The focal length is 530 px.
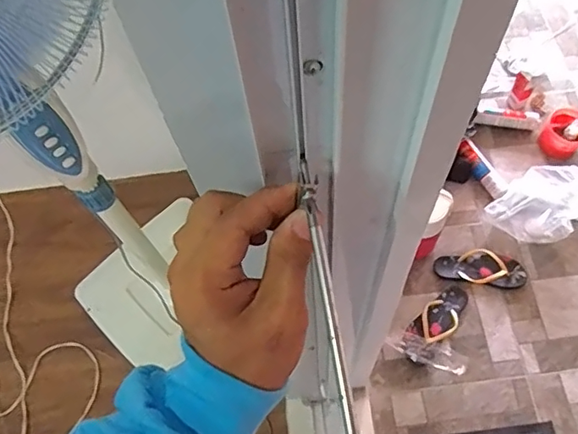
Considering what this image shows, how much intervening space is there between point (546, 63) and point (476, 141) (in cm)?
39.0

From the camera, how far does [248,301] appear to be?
27.0 centimetres

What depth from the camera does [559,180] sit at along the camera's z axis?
4.366 ft

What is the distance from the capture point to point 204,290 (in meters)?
0.260

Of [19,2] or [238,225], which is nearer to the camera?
[238,225]

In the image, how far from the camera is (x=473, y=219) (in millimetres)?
1436

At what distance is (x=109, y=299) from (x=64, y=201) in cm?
33.6

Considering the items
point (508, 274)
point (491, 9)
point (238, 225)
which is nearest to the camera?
point (491, 9)

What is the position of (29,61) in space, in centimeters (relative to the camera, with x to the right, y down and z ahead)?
(-27.6, -16.5, 58.3)

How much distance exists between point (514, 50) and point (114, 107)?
123.9 cm

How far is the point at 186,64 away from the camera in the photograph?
0.810 ft

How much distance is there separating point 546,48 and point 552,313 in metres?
0.920

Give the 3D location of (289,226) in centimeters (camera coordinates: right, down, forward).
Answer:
(0.0, 0.5, 27.0)

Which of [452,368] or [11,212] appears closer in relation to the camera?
[452,368]

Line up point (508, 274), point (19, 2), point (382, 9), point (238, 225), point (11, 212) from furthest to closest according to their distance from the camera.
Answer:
point (11, 212)
point (508, 274)
point (19, 2)
point (238, 225)
point (382, 9)

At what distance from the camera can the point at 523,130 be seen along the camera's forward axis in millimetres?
1536

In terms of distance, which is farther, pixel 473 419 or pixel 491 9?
pixel 473 419

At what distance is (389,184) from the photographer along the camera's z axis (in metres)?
0.315

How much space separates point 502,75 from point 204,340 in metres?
1.651

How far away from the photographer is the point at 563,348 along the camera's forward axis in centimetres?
126.4

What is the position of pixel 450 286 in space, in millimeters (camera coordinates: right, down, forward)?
(416, 180, 1351)

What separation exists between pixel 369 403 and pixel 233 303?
1012mm

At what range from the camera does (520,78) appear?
5.061 ft
